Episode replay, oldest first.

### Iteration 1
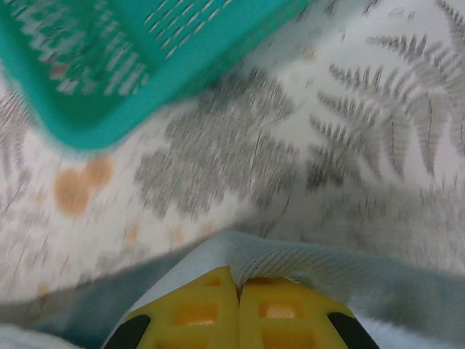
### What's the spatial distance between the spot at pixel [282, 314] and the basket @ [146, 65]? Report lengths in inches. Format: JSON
{"answer_in": 8.3}

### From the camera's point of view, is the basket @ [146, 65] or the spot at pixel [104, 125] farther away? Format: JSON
{"answer": "basket @ [146, 65]"}

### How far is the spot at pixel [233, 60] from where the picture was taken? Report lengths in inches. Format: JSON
{"answer_in": 8.4}

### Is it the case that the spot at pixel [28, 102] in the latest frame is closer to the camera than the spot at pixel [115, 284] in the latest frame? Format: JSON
{"answer": true}

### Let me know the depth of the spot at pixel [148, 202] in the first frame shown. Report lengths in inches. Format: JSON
{"answer_in": 10.0}


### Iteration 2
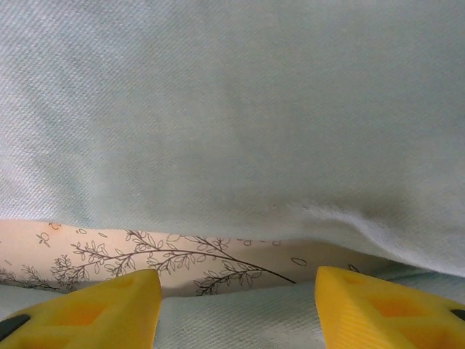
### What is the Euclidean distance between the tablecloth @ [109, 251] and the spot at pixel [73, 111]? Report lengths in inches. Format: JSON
{"answer_in": 3.1}

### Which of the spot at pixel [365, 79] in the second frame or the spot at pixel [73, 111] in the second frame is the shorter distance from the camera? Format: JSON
{"answer": "spot at pixel [365, 79] in the second frame"}

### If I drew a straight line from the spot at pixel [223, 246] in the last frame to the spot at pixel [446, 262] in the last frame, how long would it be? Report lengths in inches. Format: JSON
{"answer_in": 3.6}


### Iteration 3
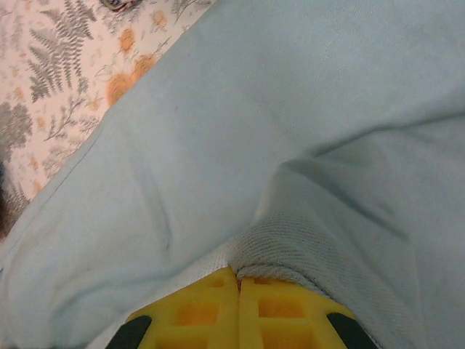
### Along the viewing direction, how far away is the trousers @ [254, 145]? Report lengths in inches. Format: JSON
{"answer_in": 9.6}


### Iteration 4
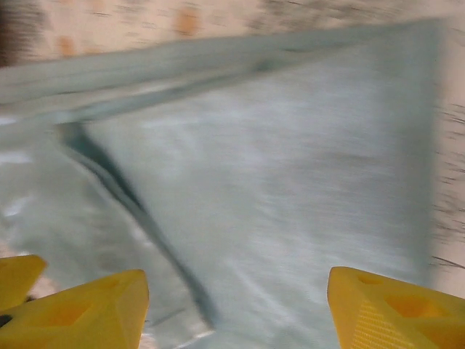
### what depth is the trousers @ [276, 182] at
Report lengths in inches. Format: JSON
{"answer_in": 7.5}

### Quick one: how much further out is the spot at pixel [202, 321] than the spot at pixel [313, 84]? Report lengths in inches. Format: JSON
{"answer_in": 3.5}


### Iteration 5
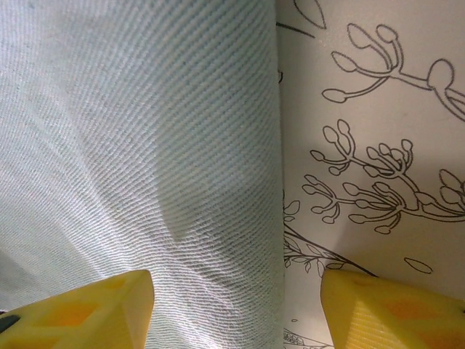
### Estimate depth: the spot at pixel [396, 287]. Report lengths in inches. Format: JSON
{"answer_in": 2.9}


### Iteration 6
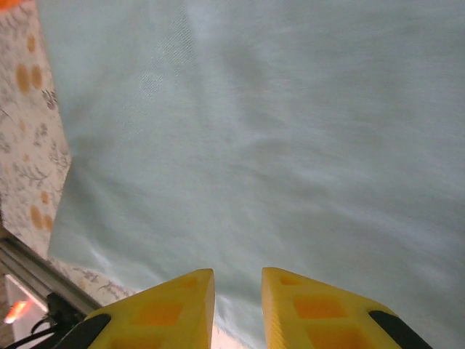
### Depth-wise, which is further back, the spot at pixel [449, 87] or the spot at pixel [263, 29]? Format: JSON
{"answer": "spot at pixel [263, 29]"}

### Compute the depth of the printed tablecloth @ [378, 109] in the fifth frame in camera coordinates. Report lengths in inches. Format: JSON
{"answer_in": 2.4}

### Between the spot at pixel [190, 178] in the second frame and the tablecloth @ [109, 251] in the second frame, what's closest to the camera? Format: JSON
{"answer": "spot at pixel [190, 178] in the second frame"}

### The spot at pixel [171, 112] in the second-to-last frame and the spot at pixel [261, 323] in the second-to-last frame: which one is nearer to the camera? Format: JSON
{"answer": "spot at pixel [171, 112] in the second-to-last frame"}

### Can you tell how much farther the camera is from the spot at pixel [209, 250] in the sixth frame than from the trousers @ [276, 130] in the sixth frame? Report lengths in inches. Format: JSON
{"answer_in": 1.6}

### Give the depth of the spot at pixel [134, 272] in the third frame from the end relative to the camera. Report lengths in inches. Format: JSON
{"answer_in": 3.4}

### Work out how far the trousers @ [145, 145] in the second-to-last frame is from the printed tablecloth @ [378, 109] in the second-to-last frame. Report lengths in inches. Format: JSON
{"answer_in": 2.2}

